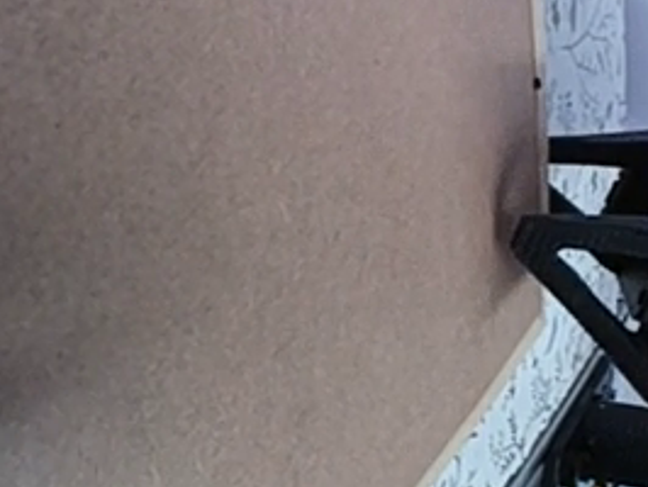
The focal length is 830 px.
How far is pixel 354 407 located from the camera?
21.0 cm

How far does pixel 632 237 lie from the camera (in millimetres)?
269

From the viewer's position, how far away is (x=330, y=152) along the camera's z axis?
189 mm

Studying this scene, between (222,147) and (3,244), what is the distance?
54mm

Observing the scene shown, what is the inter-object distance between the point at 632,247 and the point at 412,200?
3.50 inches

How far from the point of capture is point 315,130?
184 mm

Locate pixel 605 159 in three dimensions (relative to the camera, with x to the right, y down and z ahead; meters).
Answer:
(0.128, -0.037, 0.361)

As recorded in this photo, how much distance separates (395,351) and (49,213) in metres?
0.13

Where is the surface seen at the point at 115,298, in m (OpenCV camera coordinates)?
(-0.034, 0.009, 0.133)

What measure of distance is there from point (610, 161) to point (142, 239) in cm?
27.7

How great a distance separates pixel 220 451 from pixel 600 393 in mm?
533

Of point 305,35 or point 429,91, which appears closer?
point 305,35

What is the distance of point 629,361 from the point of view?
27.9cm

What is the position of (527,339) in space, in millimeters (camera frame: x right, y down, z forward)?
(93, 43, 371)

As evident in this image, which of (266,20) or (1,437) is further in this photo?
(266,20)

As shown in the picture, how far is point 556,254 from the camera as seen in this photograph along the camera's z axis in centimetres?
28.1

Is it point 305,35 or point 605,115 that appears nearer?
point 305,35

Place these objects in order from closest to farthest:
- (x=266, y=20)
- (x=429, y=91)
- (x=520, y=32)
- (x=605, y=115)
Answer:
(x=266, y=20), (x=429, y=91), (x=520, y=32), (x=605, y=115)

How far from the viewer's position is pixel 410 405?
24.3 centimetres

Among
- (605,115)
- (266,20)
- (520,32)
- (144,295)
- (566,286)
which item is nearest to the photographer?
(144,295)

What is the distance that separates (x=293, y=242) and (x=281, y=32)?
4.4 centimetres

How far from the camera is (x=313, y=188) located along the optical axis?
0.18 metres

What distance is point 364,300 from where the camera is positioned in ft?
0.69
